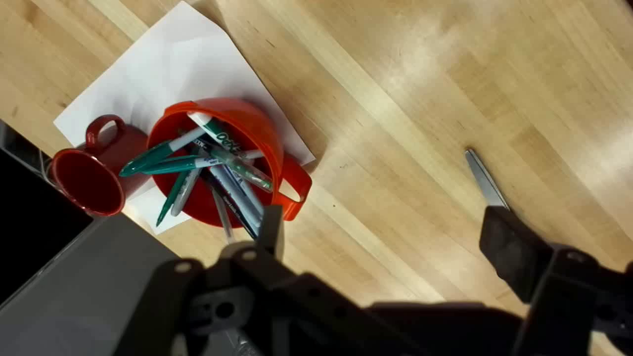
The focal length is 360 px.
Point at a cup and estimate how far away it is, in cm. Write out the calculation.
Location: (84, 189)
Endpoints: (72, 201), (135, 127)
Size in pixels = √((135 − 72)² + (201 − 127)²) = 97 px
Physical size ≈ 11.6 cm
Depth = focal length × physical size ÷ size in pixels = 360 × 11.6 ÷ 97 = 43.1 cm
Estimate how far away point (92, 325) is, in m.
1.290
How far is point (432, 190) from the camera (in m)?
0.402
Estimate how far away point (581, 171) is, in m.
0.351
